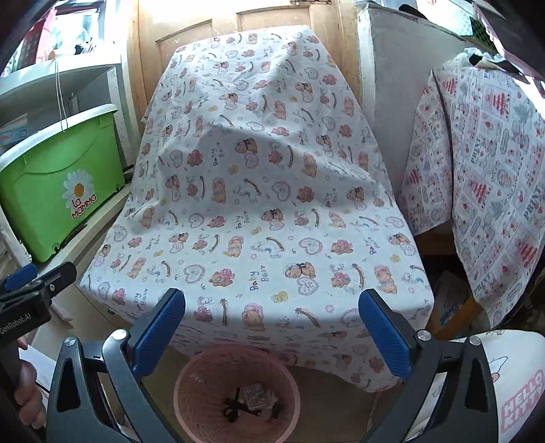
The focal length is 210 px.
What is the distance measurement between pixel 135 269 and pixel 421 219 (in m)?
0.603

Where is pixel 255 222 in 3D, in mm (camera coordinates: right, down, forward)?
(-28, -13, 355)

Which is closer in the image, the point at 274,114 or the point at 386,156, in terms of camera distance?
the point at 274,114

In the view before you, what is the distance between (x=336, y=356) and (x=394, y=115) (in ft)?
1.829

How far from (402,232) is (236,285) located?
0.887ft

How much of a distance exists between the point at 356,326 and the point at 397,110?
1.624ft

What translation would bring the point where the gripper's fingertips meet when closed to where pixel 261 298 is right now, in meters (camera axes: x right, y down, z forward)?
(-0.014, 0.042, 0.102)

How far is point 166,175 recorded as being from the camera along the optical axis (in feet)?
1.238

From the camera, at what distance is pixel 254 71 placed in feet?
1.194

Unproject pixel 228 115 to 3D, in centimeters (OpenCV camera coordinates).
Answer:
(-7.9, -20.6, 33.2)

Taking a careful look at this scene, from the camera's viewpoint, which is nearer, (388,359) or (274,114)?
(388,359)

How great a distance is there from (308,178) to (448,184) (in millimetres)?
327

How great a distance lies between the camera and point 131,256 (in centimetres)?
30.7

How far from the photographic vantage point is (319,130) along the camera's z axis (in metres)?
0.383

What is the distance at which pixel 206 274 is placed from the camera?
26.7 cm

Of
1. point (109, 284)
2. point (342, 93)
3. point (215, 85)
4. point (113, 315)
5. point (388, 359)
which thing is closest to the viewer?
point (388, 359)

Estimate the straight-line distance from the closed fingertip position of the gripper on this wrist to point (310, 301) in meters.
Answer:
0.109

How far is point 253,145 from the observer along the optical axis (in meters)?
0.331

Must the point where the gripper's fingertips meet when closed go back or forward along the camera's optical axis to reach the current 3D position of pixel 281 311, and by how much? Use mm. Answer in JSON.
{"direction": "forward", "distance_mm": 84}

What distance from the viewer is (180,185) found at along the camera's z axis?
0.373 m

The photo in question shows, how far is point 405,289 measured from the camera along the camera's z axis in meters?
0.211

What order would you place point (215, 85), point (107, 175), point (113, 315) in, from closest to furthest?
point (215, 85) → point (113, 315) → point (107, 175)

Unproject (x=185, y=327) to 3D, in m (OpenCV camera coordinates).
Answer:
(-0.126, 0.142, 0.261)

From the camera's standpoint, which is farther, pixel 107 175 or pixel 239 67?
pixel 107 175

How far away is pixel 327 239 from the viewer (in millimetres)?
303

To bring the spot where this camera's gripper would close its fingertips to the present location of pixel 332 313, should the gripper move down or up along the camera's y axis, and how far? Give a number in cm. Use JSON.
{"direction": "down", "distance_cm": 5.3}

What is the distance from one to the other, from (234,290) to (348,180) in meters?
0.270
